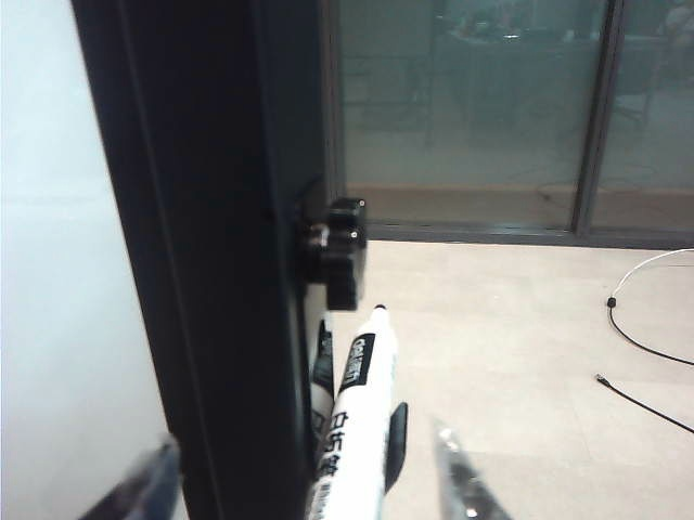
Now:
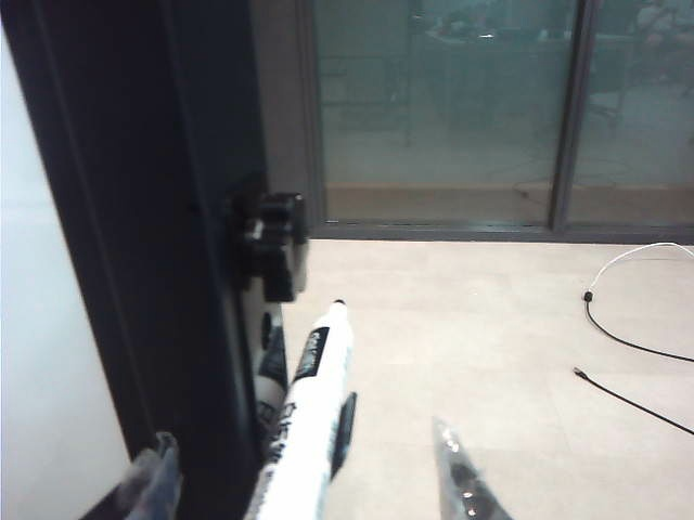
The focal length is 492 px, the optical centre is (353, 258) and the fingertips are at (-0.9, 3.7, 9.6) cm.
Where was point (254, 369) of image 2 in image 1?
[310, 377]
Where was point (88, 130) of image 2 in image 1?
[161, 131]
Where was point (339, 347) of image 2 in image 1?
[386, 354]
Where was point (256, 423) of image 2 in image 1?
[311, 432]
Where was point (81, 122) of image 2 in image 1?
[155, 123]
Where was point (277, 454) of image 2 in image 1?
[332, 466]
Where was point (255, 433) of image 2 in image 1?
[310, 443]
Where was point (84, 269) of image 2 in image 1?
[139, 261]
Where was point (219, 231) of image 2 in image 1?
[289, 238]
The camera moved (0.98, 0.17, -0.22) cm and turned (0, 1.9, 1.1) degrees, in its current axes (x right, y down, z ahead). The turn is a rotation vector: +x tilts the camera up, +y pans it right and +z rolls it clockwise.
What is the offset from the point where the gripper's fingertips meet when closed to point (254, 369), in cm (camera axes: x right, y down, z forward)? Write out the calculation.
Match in image 1: (310, 377)
Lens distortion: small
Without the rotation = (310, 377) rotated by (0, -1.9, -1.1) degrees = (296, 378)
Disparity in x = 296 − 254 = 42 px
Pixels from centre = 296 − 353 = -57 px
Depth = (focal length × move right − pixels from centre × move ahead) / disparity = (492 × 0.98 − (-57) × (-0.22)) / 42 = (482.16 − 12.54) / 42 = 469.62 / 42 = 11.2 cm
Right of the camera = (x − centre x) × depth / focal length = (254 − 353) × 11.2 / 492 = -2.3 cm
Down from the camera = (y − centre y) × depth / focal length = (369 − 258) × 11.2 / 492 = 2.5 cm
From the fingertips = (right, down, depth) − fingertips = (-2.3, 2.5, 11.2) − (-0.9, 3.7, 9.6) = (-1.4, -1.2, 1.6) cm
If I closed now, would that point be between the fingertips? no
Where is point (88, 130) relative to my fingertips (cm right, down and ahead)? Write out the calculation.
Match in image 1: (161, 131)
Lens distortion: small
Without the rotation = (161, 131) rotated by (0, -1.9, -1.1) degrees = (139, 133)
Disparity in x = 139 − 88 = 51 px
Pixels from centre = 139 − 353 = -214 px
Depth = (focal length × move right − pixels from centre × move ahead) / disparity = (492 × 0.98 − (-214) × (-0.22)) / 51 = (482.16 − 47.08) / 51 = 435.08 / 51 = 8.5 cm
Right of the camera = (x − centre x) × depth / focal length = (88 − 353) × 8.5 / 492 = -4.6 cm
Down from the camera = (y − centre y) × depth / focal length = (130 − 258) × 8.5 / 492 = -2.2 cm
From the fingertips = (right, down, depth) − fingertips = (-4.6, -2.2, 8.5) − (-0.9, 3.7, 9.6) = (-3.7, -5.9, -1.1) cm
If I closed now, would that point be between the fingertips? no
